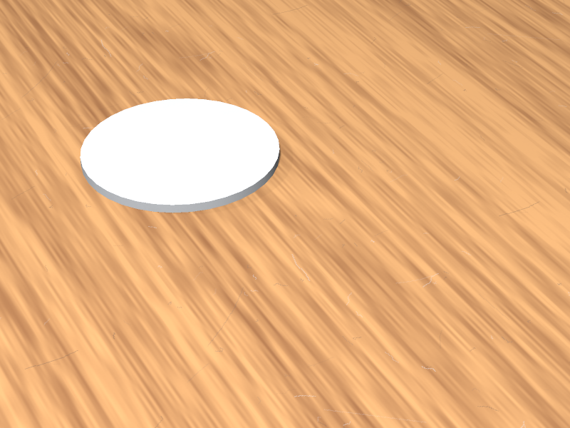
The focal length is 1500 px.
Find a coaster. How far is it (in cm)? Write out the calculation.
Pixel: (179, 155)
Edge pixels: (80, 155), (279, 155)
Size in the image = 279 - 80 = 199 px
Real size ≈ 8.9 cm
Depth = focal length · real size / size in the image = 1500 · 8.9 / 199 = 67.1 cm
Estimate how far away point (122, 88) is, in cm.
72.7
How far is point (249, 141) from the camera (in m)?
0.679
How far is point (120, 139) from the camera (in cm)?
68.1
